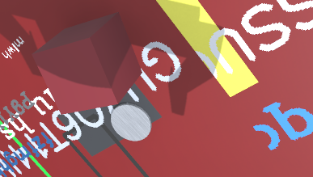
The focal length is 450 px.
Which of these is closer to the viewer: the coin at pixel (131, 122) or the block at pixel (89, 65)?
The block.
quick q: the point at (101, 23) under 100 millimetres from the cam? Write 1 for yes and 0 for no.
0
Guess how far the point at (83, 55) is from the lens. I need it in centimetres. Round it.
20 centimetres.
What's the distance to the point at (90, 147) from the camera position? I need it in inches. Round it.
11 inches.
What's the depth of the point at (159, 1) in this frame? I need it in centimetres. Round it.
21 centimetres.
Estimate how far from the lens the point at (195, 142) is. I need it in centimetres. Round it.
25 centimetres.
